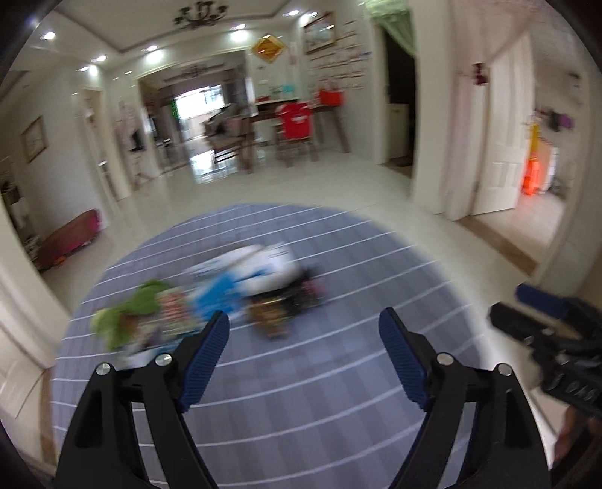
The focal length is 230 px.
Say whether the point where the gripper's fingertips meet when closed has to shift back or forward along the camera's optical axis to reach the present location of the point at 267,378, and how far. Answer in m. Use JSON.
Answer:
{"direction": "forward", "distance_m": 0.040}

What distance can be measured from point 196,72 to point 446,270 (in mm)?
5113

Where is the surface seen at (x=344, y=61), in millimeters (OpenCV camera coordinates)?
(513, -2350, 2133)

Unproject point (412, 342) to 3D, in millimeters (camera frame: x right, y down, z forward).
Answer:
(43, 36, 78)

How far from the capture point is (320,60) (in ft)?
8.232

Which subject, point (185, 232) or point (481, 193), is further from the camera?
point (481, 193)

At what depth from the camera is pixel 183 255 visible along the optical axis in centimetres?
32.5

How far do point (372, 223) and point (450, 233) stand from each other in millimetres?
1390

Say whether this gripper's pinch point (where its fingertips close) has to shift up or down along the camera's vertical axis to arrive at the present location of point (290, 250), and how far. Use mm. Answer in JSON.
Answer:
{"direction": "up", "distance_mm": 35}

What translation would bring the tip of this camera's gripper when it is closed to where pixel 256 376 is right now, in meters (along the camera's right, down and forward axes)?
(-0.039, 0.071, 0.042)

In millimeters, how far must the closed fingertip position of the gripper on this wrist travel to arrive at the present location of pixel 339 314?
98

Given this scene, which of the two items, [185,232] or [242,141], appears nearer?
[185,232]

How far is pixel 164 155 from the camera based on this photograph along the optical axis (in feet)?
12.027

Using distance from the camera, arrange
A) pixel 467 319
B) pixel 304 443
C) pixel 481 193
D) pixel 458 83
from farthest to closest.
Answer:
1. pixel 481 193
2. pixel 458 83
3. pixel 467 319
4. pixel 304 443

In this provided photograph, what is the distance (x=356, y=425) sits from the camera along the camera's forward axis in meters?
0.131

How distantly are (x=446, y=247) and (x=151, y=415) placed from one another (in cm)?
154.9

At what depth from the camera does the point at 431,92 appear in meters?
1.116

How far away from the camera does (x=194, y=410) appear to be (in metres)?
0.145

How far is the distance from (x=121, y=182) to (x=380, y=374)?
13.746 ft

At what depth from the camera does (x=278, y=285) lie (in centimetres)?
22.8

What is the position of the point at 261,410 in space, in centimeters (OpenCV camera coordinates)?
(-3.2, 12.5, 14.7)

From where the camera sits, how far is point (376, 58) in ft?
5.691

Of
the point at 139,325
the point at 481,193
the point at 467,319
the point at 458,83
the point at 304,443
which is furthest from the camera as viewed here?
the point at 481,193

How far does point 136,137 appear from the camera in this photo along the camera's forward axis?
2.762 meters

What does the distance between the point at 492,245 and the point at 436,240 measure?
0.475 m

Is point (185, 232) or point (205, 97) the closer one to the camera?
point (185, 232)

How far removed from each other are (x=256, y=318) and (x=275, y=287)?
3.6 centimetres
